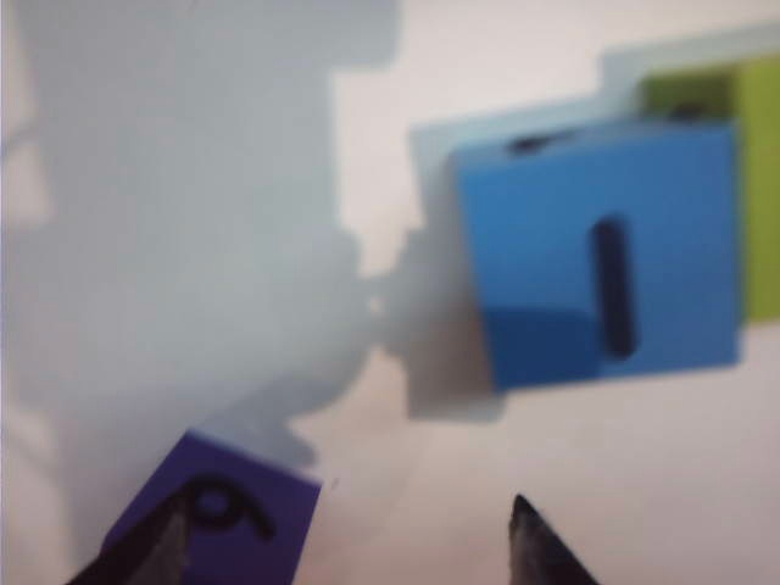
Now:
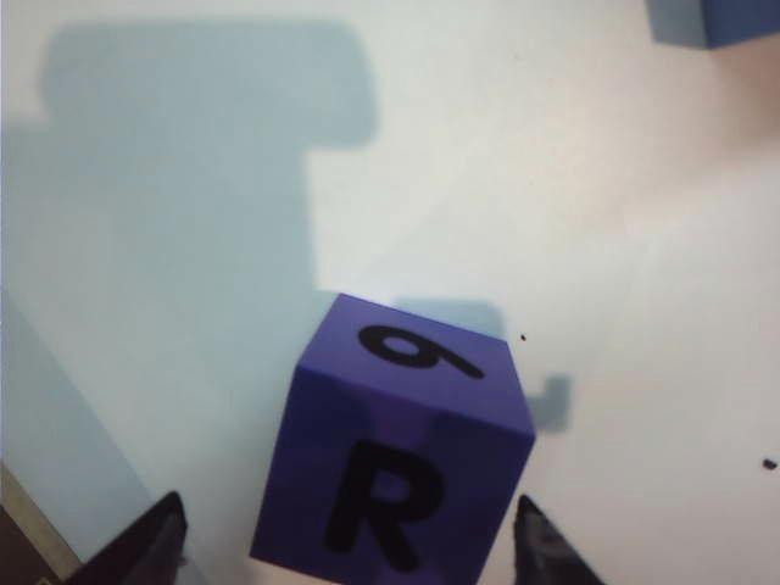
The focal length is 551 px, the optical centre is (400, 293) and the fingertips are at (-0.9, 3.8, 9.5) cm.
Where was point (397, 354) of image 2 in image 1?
[206, 515]
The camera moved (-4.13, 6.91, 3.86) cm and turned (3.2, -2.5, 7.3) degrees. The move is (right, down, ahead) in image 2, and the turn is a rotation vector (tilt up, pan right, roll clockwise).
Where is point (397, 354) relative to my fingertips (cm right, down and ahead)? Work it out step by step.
Same point in image 1: (206, 515)
Lens distortion: small
With the camera's turn undone = (206, 515) rotated by (-3.2, 2.5, -7.3) degrees = (260, 570)
Parallax in y = 570 − 354 = 216 px
Pixels from centre = 570 − 293 = 277 px
Depth = (focal length × move down − pixels from centre × move ahead) ÷ parallax = (551 × 6.91 − 277 × 3.86) ÷ 216 = (3807.41 − 1069.22) ÷ 216 = 2738.19 ÷ 216 = 12.7 cm
Right of the camera = (x − centre x) × depth ÷ focal length = (397 − 400) × 12.7 ÷ 551 = -0.1 cm
Down from the camera = (y − centre y) × depth ÷ focal length = (354 − 293) × 12.7 ÷ 551 = 1.4 cm
Offset = (right, down, depth) − fingertips = (-0.1, 1.4, 12.7) − (-0.9, 3.8, 9.5) = (0.8, -2.4, 3.2) cm
Between the fingers? no
